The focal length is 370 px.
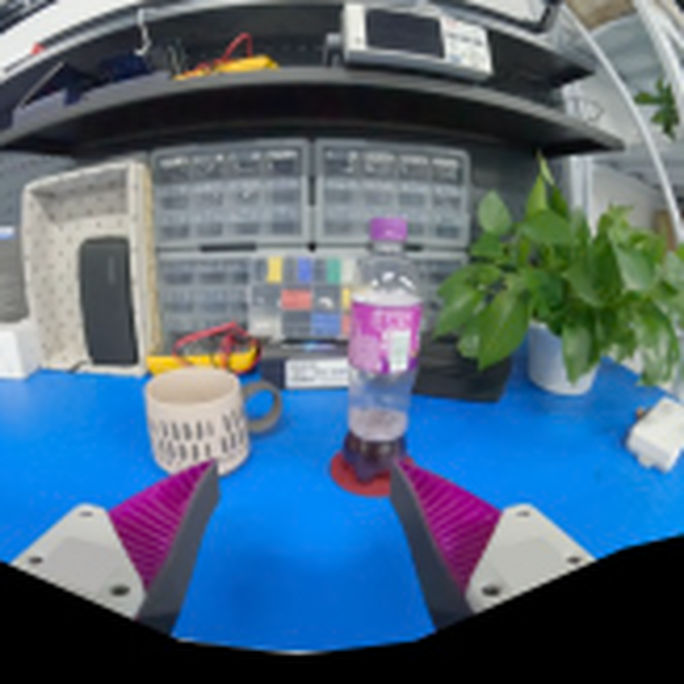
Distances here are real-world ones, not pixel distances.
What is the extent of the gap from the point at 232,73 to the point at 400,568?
0.58 metres

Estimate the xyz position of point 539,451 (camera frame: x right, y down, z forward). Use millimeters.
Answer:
(237, 130, 375)

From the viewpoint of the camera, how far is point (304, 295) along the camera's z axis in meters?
0.57

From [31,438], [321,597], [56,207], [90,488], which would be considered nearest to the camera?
[321,597]

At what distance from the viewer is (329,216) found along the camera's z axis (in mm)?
584

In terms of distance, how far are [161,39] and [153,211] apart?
15.33 inches

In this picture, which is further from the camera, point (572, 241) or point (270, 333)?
point (270, 333)

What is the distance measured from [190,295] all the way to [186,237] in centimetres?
10.4

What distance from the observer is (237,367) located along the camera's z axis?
0.55 m

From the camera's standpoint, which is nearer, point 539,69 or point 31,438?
point 31,438

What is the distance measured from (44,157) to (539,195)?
3.529 ft

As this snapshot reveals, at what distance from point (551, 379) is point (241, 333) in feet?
1.70

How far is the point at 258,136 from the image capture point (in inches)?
26.38

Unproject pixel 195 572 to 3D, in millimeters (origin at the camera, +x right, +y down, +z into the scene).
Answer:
(-102, 173, 215)

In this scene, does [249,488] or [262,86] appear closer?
[249,488]

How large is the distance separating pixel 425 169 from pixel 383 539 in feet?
1.84

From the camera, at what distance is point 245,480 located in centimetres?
32.9

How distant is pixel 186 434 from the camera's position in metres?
0.29

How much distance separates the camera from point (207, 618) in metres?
0.18

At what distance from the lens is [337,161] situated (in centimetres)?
55.4

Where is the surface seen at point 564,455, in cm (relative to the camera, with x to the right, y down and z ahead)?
(26.7, 13.6, 35.9)

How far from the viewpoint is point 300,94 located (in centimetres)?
45.4

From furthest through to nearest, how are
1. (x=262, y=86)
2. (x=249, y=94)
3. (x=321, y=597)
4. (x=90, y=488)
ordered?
(x=249, y=94), (x=262, y=86), (x=90, y=488), (x=321, y=597)
